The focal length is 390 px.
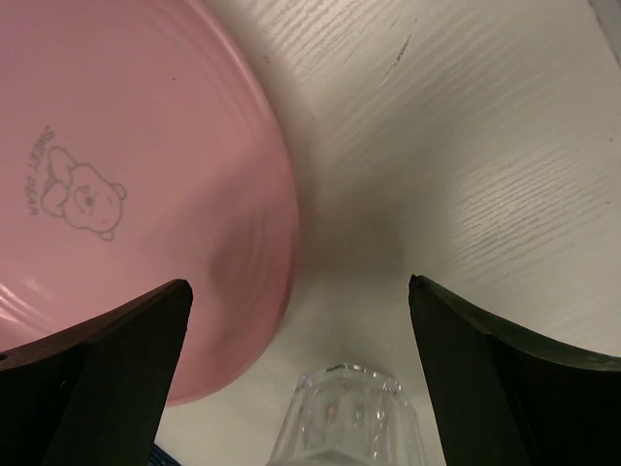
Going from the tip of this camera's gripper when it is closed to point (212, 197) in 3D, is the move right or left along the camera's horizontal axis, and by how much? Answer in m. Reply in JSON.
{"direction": "left", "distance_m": 0.036}

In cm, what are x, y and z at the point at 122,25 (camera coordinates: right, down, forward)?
(-6.8, -7.5, 13.6)

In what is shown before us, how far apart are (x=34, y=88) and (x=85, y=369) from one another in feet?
0.417

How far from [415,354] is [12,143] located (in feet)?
0.664

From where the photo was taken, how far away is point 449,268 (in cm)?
16.0

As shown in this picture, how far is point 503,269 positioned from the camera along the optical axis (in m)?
0.157

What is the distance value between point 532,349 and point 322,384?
0.127m

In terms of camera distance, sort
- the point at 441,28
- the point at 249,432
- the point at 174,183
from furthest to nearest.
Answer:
the point at 249,432 > the point at 174,183 > the point at 441,28

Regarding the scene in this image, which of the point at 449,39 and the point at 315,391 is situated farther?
the point at 315,391

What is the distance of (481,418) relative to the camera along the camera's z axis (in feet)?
0.284

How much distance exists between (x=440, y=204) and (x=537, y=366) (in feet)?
0.301

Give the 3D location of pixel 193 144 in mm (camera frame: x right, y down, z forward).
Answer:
(-47, -36, 151)

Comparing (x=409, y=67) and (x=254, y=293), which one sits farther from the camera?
(x=254, y=293)

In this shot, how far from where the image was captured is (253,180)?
153mm

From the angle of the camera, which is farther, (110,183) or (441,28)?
(110,183)

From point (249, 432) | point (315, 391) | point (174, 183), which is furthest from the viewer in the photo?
point (249, 432)

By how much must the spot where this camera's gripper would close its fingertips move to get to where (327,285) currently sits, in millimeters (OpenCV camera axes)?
(12, 3, 23)

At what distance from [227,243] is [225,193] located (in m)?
0.022

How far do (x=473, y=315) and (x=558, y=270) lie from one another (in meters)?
0.079

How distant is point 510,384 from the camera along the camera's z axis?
7.3 cm

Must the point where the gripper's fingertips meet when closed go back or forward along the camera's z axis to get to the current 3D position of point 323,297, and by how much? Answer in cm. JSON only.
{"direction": "forward", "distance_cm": 2.6}

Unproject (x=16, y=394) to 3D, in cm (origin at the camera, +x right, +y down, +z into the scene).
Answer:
(-4.9, 2.6, 6.3)

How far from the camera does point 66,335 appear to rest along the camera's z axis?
90mm

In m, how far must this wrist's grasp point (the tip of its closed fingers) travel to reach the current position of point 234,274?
0.038

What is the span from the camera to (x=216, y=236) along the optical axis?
16.6cm

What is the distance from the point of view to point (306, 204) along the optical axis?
0.513 feet

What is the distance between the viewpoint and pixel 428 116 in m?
0.136
